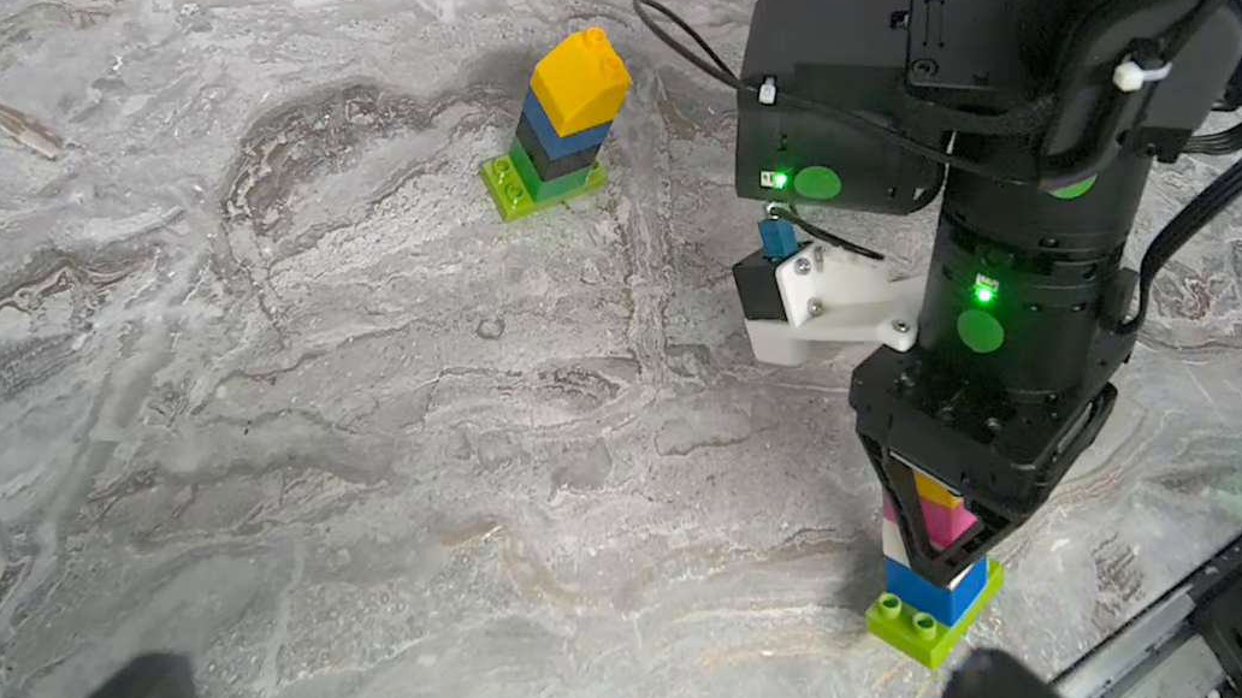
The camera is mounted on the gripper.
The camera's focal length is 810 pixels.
[request] How wide is the yellow brick located at (583,74) from the gripper's point of view, in millimetres? Format: JSON
[reply] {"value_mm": 42}
[request] Which of these is closer to the viewer: the green brick located at (502,178) or the yellow brick located at (583,74)? Format: JSON
[reply] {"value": "yellow brick"}
[request] How far is the yellow brick located at (583,74) located from the green brick located at (502,178), in millimetres? Format: JSON
[reply] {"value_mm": 83}
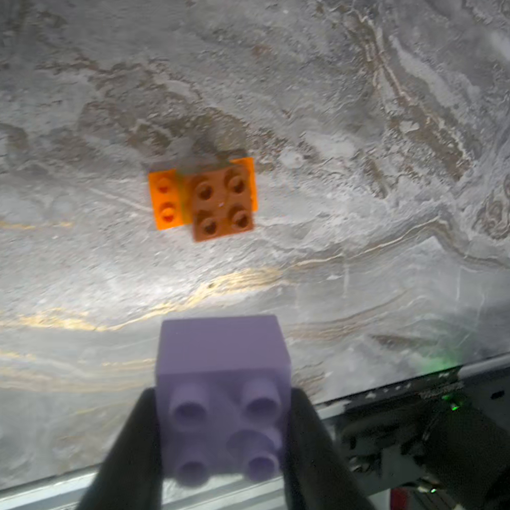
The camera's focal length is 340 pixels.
[request] How wide is the purple brick from the gripper's point of view, in millimetres? Format: JSON
[reply] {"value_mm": 30}
